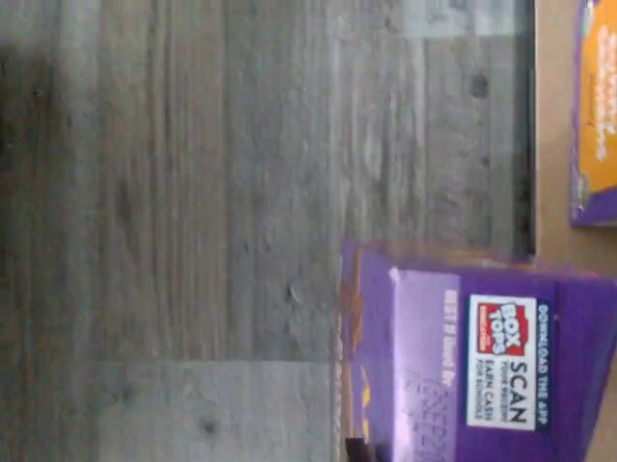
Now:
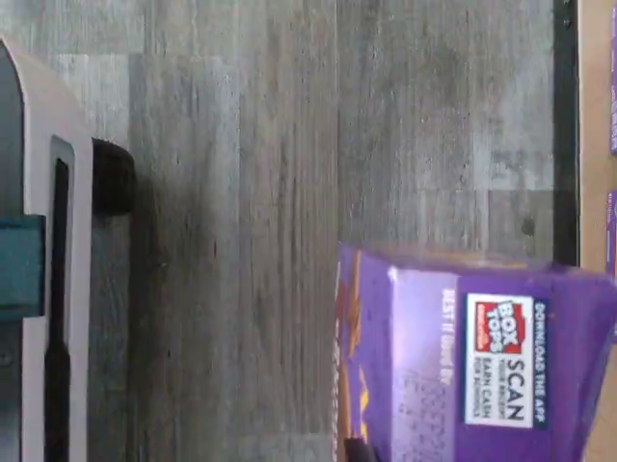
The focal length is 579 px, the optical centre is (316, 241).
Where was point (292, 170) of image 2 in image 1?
[165, 20]
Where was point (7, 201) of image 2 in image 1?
out of view
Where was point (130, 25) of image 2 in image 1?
out of view
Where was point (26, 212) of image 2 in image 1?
out of view
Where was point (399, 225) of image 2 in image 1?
[305, 89]
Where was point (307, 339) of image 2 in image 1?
[185, 240]
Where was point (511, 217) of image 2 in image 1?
[458, 73]
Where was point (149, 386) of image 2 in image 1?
out of view
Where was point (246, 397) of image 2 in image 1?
[109, 313]
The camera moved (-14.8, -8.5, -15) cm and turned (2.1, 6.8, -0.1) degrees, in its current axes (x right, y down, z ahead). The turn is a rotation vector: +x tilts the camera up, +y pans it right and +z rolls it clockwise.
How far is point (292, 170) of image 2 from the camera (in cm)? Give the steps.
Match in image 1: (165, 20)
Lens distortion: small
Corrected for the turn = (165, 20) rotated by (-2.1, -6.8, 0.1) degrees = (92, 36)
Parallax in x = 92 - 292 = -200 px
Pixels from centre = 92 - 316 = -224 px
Depth = (focal length * move right - pixels from centre * move ahead) / parallax = (579 * (-14.8) - (-224) * (-15)) / (-200) = (-8569.2 - 3360) / (-200) = -11929.2 / (-200) = 59.6 cm
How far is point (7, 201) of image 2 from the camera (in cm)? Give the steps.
Match in image 1: out of view, so can't triangulate
Estimated depth ≈ 28.0 cm
